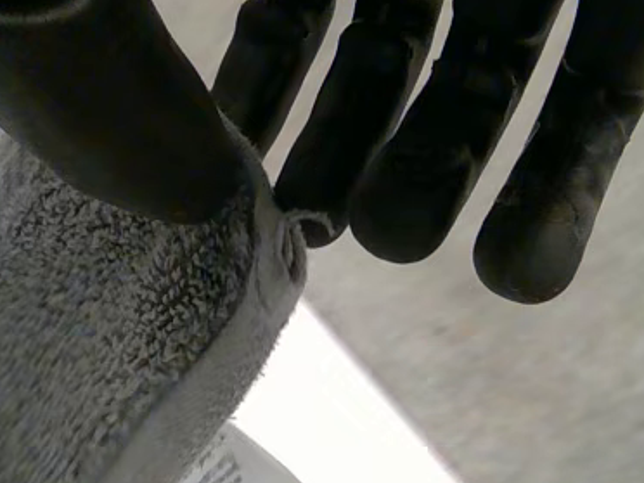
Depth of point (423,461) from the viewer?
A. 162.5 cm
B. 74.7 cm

B

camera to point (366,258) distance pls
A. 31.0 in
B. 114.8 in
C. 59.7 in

A

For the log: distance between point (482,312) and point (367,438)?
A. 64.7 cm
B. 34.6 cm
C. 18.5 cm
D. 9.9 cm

C

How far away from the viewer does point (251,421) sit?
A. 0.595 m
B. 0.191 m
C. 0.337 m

A

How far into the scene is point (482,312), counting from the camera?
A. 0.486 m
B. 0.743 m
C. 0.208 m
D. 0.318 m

B

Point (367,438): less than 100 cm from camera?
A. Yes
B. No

A

